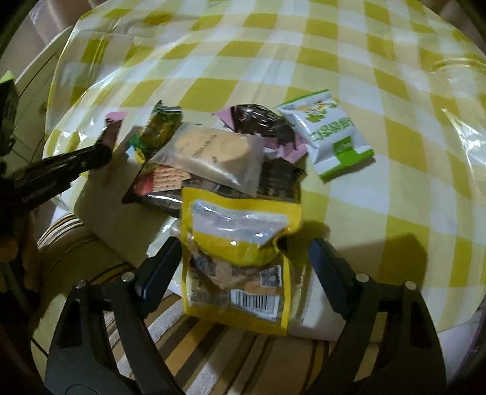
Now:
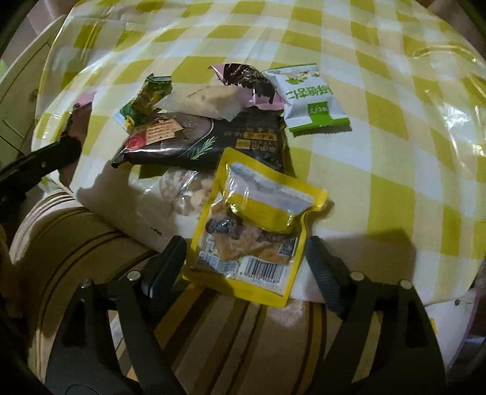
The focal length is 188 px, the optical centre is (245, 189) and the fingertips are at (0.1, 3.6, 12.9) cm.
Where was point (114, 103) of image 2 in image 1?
[124, 127]
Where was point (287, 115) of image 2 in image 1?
[315, 160]
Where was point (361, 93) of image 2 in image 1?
[380, 120]
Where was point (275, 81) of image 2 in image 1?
[292, 120]
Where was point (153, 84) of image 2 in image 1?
[162, 115]
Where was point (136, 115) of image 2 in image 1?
[145, 148]
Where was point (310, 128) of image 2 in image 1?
[339, 170]
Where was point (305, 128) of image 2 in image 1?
[334, 171]
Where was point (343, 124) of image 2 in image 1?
[368, 157]
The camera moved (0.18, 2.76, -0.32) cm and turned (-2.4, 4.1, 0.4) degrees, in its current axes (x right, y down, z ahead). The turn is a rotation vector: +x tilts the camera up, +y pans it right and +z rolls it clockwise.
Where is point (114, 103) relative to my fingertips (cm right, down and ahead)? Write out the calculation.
In image 1: (124, 127)
Lens distortion: too large to triangulate
Depth: about 17.5 cm
Right of the camera: about -16.6 cm
Down from the camera: about -10.8 cm
Offset = (right, down, depth) - fingertips = (-16.6, -10.8, 17.5) - (0.1, 3.6, 12.9) = (-16.7, -14.4, 4.6) cm
Would the fingertips close on that exact spot? no
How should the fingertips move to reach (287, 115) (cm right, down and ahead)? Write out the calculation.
In image 1: (315, 160)
Lens distortion: too large to triangulate
Depth: about 13.6 cm
Right of the camera: about 3.3 cm
Down from the camera: about -5.8 cm
Offset = (right, down, depth) - fingertips = (3.3, -5.8, 13.6) - (0.1, 3.6, 12.9) = (3.2, -9.4, 0.7) cm
Would the fingertips close on that exact spot? no
